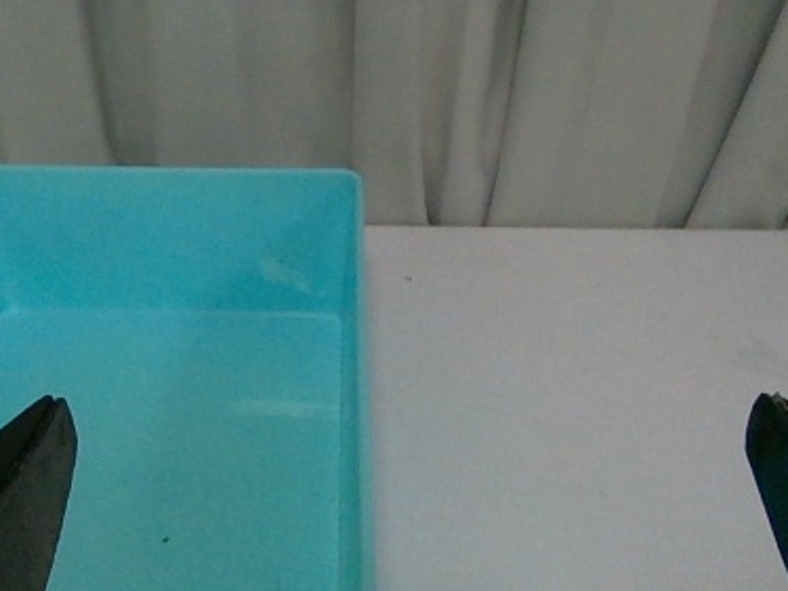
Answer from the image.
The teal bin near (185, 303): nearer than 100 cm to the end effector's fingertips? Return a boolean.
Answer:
true
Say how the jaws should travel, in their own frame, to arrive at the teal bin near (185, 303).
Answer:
left: 9.0 cm; down: 22.0 cm; forward: 33.2 cm
